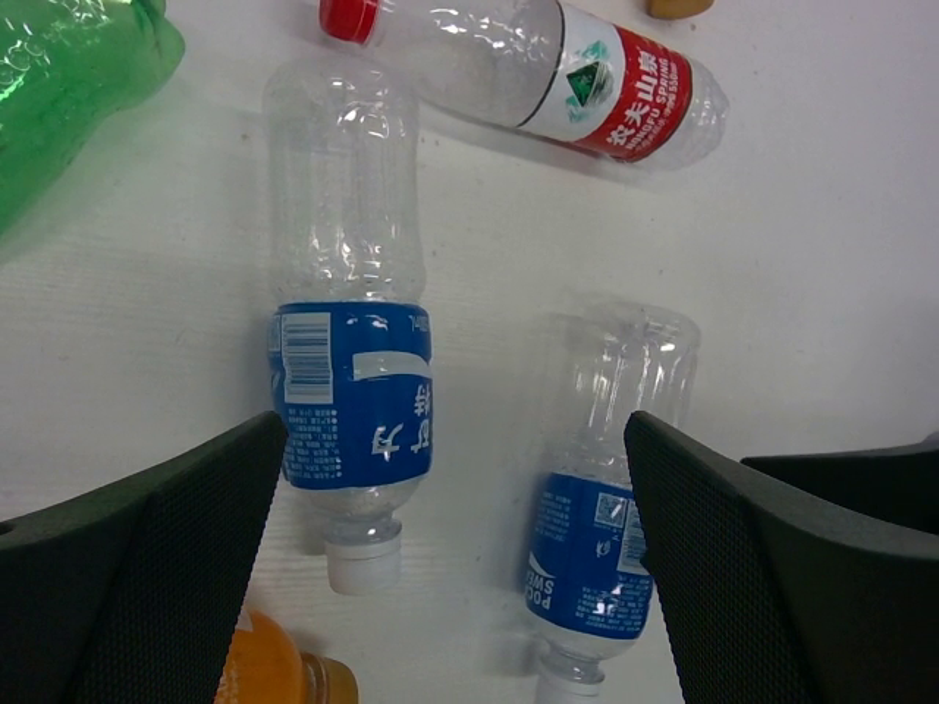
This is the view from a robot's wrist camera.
Input: Reading this image like a line of Arabic text, which would you reach first, the green bottle at pixel 79,59 or the blue-labelled bottle at pixel 349,329?
Output: The blue-labelled bottle.
Input: A scanner reads this picture one horizontal line at a time, beginning with the top line. Which of the green bottle at pixel 79,59 or the blue-labelled bottle at pixel 349,329 does it reach first?
Output: The green bottle.
Input: A pointer held at the orange bottle at pixel 266,671 should indicate the green bottle at pixel 79,59. Which way in the image does it aim horizontally, left or right?
Output: Left.
